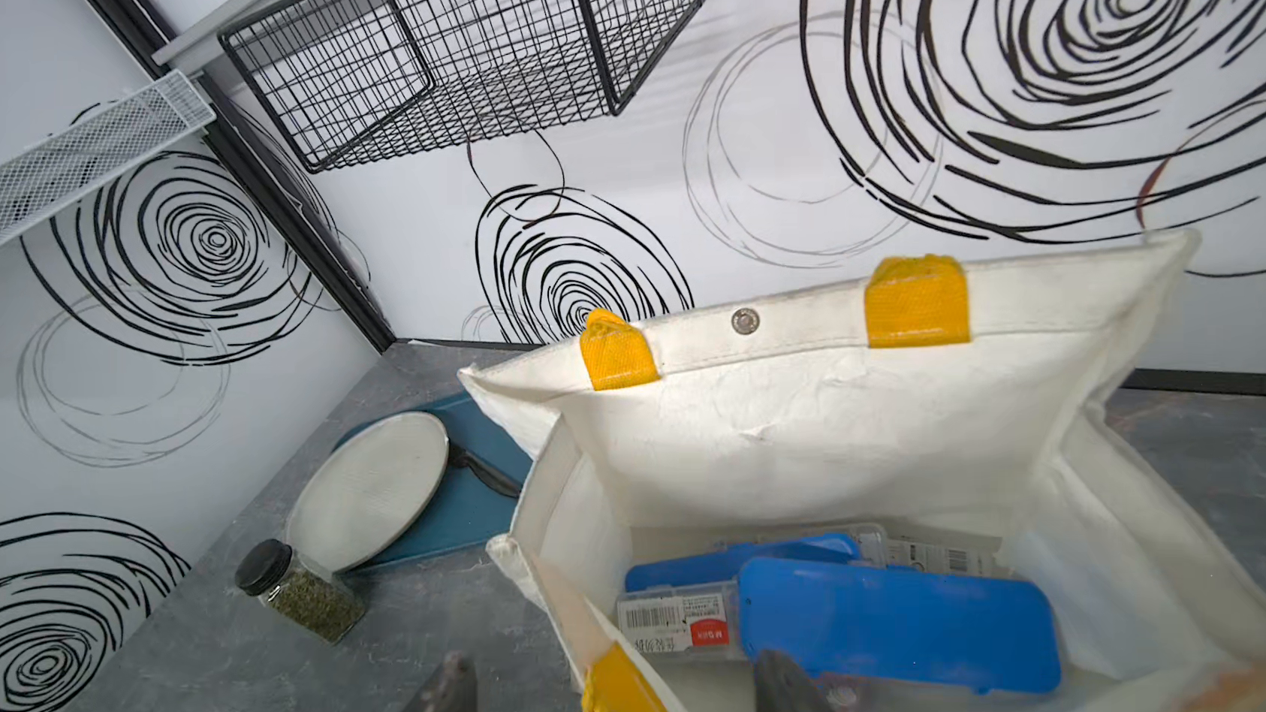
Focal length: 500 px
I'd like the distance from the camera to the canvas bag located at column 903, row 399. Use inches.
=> 9.5 in.
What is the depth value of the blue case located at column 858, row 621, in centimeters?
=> 25.9 cm.
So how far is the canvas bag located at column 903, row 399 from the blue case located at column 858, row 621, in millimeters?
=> 109 mm.
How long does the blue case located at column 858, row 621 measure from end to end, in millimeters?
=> 155 mm.
